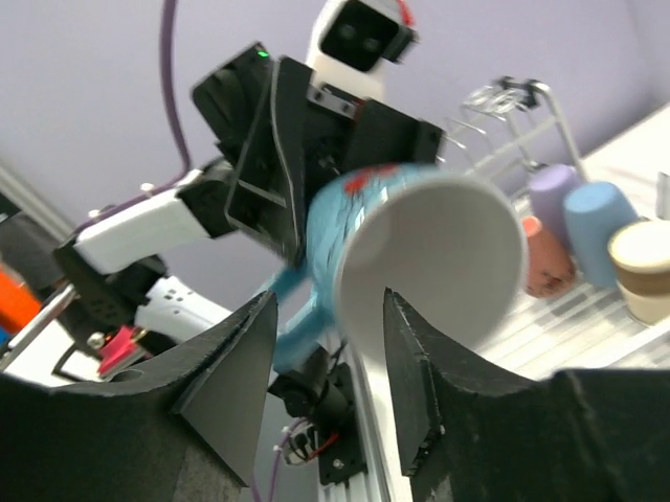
**Question:** depth check: moving the mid-blue cup at (597, 208) to the light blue handled mug, does it go closer to the camera or farther from it?
**Answer:** Closer.

**Question:** Which horizontal direction in the frame leads the mid-blue cup at (597, 208) to the light blue handled mug?
**Answer:** Left.

**Question:** Quick one: left or right to back the gripper off from the salmon-pink cup at (552, 271)?
**Answer:** Left.

**Question:** From the camera's point of view, does the light blue handled mug need to move closer or farther to get to the salmon-pink cup at (552, 271)?
**Answer:** Farther.

